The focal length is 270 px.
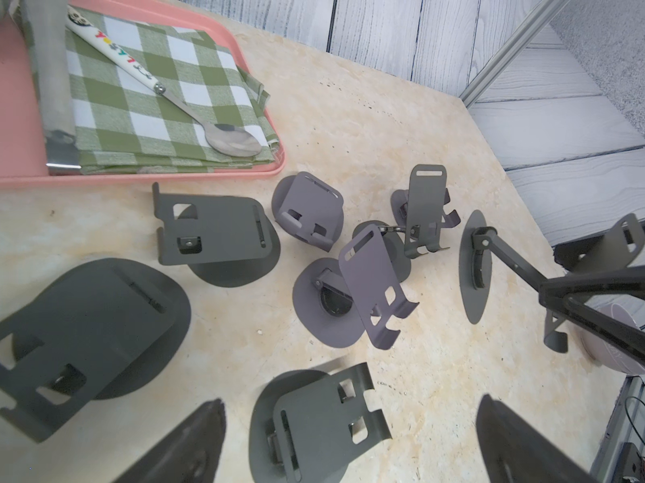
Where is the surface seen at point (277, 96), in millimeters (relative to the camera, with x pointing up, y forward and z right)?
(176, 369, -56)

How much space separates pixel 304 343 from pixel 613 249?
22.9cm

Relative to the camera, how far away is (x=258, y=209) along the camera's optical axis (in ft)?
0.821

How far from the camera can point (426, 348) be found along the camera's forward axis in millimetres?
286

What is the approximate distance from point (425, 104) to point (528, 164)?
29.4 centimetres

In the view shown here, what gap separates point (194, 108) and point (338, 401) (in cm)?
27.9

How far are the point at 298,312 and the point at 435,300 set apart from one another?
18.6cm

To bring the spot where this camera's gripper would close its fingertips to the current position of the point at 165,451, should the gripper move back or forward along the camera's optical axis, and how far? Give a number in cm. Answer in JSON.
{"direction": "back", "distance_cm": 2.4}

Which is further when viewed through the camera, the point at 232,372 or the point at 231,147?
the point at 231,147

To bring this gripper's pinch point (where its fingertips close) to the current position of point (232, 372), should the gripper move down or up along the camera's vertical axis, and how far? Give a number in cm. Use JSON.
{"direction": "down", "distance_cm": 3.4}

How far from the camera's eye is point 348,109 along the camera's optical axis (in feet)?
1.428

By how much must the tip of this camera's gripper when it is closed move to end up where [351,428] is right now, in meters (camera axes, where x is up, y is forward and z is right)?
(-0.086, 0.119, 0.016)

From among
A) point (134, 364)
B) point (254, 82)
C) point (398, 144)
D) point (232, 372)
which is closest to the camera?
point (134, 364)

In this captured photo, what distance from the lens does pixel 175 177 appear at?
0.786ft

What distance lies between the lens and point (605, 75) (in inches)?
20.37

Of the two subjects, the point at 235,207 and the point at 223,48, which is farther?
the point at 223,48

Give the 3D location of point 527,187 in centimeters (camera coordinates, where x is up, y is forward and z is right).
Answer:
(12.5, 63.3, 50.5)

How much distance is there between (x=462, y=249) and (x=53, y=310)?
0.263 metres

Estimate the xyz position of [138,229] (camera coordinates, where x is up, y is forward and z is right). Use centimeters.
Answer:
(0.7, 21.6, -13.7)

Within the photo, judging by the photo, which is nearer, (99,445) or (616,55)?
(99,445)

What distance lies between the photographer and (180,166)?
0.802 feet

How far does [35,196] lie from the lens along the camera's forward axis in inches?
7.80

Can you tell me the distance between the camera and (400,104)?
0.537 meters

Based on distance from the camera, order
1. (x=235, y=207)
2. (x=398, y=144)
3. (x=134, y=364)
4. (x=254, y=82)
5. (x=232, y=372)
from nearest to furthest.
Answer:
(x=134, y=364) → (x=232, y=372) → (x=235, y=207) → (x=254, y=82) → (x=398, y=144)

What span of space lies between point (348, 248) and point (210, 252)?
105mm

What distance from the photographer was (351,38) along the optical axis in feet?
1.661

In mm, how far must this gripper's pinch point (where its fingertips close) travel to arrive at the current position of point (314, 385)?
119
